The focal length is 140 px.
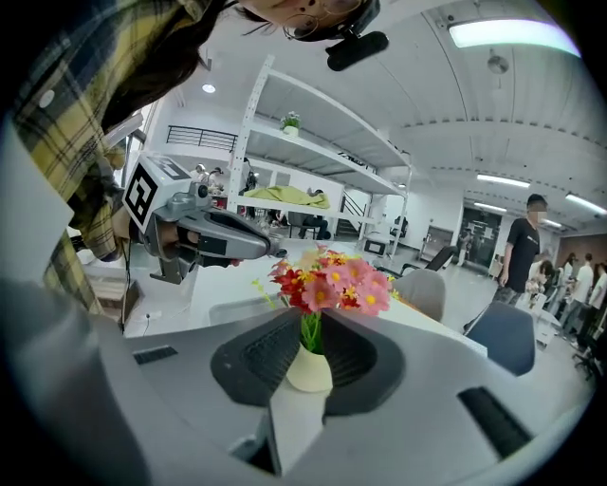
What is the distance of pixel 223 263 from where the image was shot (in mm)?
196

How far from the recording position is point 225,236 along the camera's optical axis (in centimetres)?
14.8

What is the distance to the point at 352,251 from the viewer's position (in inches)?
63.88

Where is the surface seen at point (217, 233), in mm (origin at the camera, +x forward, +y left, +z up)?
(144, 97, 9)

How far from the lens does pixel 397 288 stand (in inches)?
34.11

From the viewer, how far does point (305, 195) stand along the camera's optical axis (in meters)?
1.080

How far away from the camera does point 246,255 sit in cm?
16.8

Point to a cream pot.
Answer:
[308, 371]

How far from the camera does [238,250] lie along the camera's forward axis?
0.161 metres

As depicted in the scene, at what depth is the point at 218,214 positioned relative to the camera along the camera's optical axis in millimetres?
181
